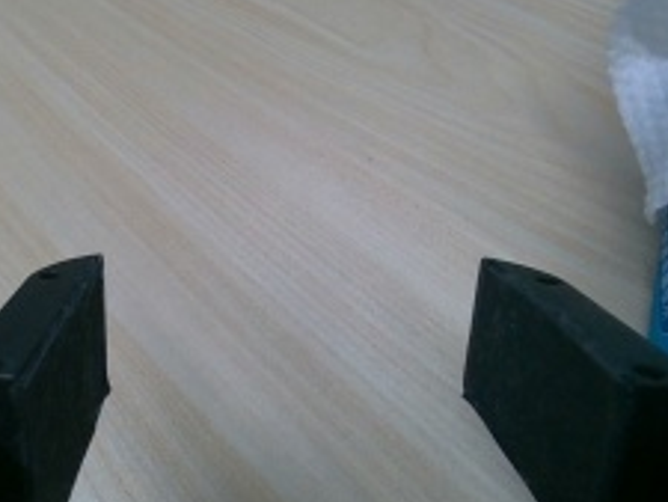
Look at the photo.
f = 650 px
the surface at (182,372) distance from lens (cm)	14.6
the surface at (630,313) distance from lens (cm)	15.9
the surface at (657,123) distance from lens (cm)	15.2
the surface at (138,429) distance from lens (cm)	13.7
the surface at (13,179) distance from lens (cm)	18.5
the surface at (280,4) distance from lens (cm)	24.2
